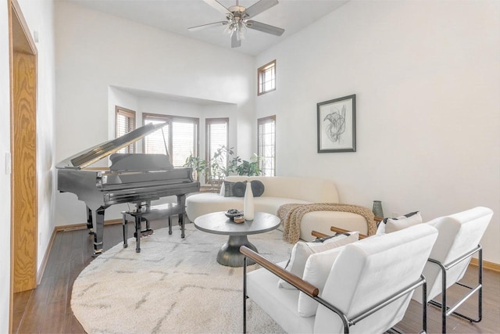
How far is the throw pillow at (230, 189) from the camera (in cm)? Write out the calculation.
Opposite edges: (229, 181), (229, 196)
Real size ≈ 30.5 cm
Size in the image = 196 - 181 = 15 px
Focal length ≈ 250 px
Depth = focal length * real size / size in the image = 250 * 30.5 / 15 = 508.3 cm
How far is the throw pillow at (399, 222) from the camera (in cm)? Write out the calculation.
Opposite edges: (377, 227), (422, 217)
Real size ≈ 30.8 cm
Size in the image = sqrt((422 - 377)^2 + (227 - 217)^2) = 46 px
Depth = focal length * real size / size in the image = 250 * 30.8 / 46 = 167.4 cm
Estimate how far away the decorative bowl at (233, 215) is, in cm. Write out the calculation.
Opposite edges: (224, 214), (243, 214)
Real size ≈ 21.9 cm
Size in the image = 243 - 224 = 19 px
Depth = focal length * real size / size in the image = 250 * 21.9 / 19 = 288.2 cm
